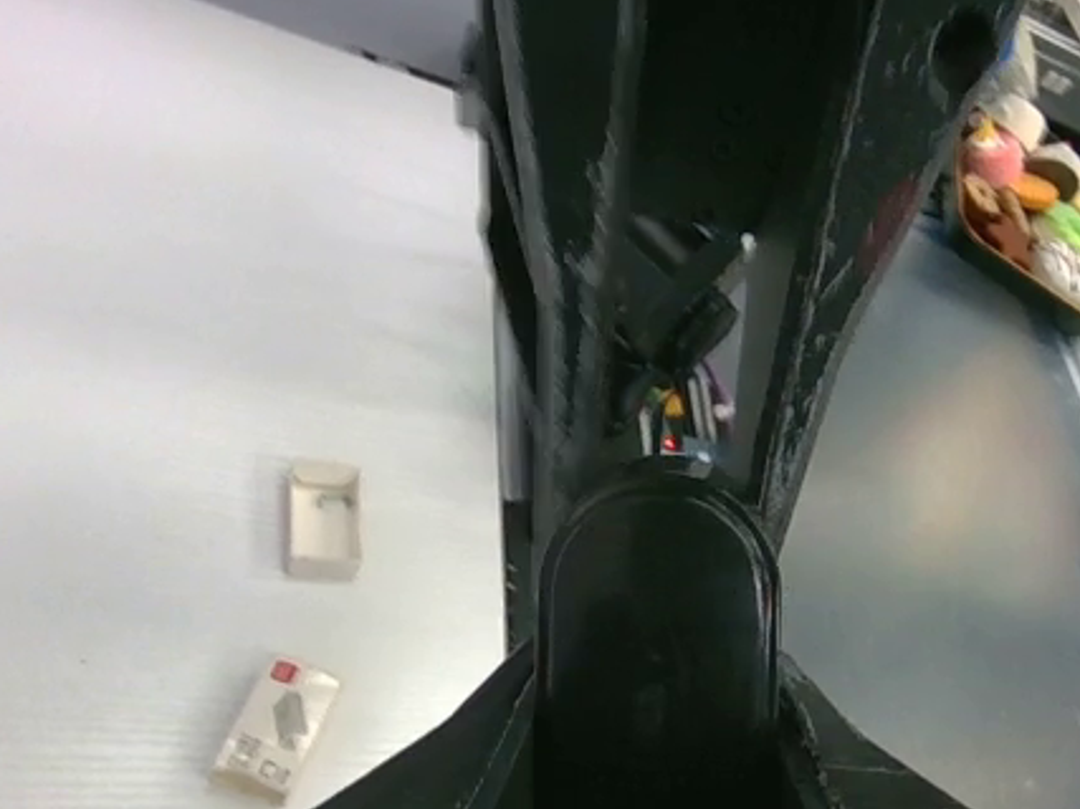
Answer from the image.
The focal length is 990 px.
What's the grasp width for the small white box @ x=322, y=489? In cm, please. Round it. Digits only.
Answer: 3
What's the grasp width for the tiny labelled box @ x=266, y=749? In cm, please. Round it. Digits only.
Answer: 3
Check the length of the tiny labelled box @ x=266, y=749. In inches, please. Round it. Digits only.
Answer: 2
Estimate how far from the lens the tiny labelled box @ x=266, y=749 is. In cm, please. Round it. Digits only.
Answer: 37
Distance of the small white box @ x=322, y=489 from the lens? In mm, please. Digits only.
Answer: 453
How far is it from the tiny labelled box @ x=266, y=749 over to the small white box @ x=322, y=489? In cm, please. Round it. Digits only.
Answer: 13
